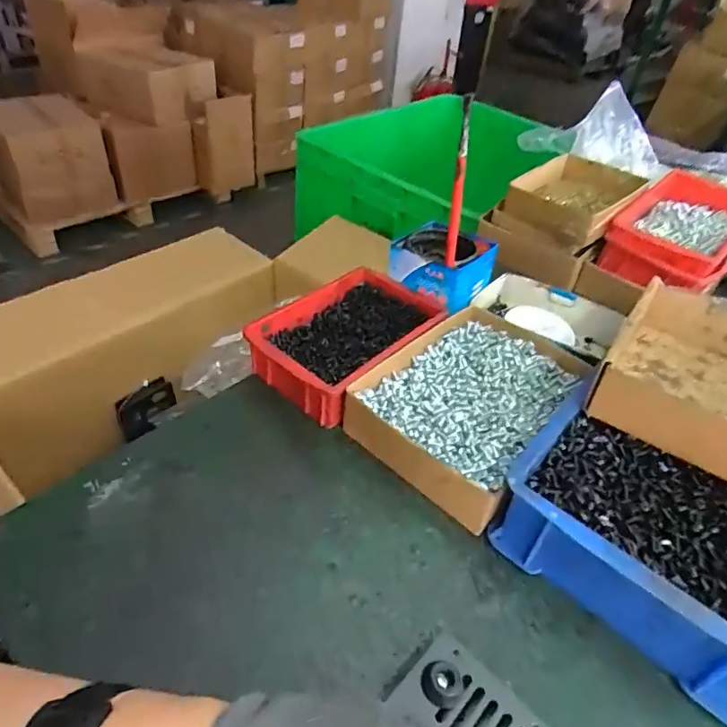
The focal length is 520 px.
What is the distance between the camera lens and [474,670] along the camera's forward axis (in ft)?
1.16

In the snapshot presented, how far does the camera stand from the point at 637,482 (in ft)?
1.40

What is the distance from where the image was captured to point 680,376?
49.8 cm

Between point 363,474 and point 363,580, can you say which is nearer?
point 363,580

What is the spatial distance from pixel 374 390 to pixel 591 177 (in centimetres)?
59.2

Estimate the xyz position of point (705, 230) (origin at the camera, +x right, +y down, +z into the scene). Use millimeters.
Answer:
(477, -186, 741)

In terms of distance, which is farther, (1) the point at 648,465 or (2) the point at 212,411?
(2) the point at 212,411

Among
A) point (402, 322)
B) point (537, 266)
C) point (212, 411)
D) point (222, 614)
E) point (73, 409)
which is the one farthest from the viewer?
point (73, 409)

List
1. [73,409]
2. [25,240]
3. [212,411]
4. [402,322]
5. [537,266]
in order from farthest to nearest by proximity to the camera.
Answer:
[25,240]
[73,409]
[537,266]
[402,322]
[212,411]

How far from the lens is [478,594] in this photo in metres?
0.41

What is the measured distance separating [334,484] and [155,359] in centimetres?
51.4

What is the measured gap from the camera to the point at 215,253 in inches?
38.48

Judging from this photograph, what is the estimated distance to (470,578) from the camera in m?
0.42

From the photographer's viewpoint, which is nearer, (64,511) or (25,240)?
(64,511)

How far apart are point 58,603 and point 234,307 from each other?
637mm

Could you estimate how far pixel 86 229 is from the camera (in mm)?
2353

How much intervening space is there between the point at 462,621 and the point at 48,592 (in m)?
0.30

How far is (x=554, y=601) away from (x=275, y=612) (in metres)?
0.21

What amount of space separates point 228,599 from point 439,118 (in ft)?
4.20

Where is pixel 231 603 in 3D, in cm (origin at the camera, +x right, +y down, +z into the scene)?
(-9.6, 17.4, 38.4)

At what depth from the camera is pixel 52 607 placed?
1.191ft

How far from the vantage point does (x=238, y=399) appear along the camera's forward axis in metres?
0.53

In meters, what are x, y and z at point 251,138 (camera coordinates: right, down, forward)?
(-0.539, -1.082, 2.464)
